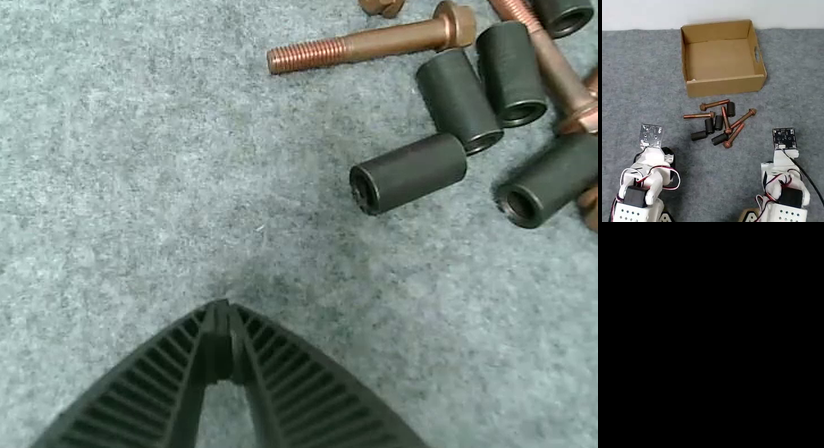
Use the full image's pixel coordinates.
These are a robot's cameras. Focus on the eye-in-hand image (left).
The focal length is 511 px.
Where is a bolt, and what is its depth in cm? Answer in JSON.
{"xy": [370, 46], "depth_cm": 18.6}
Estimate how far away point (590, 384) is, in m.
0.162
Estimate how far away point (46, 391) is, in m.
0.152
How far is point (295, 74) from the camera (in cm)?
19.1
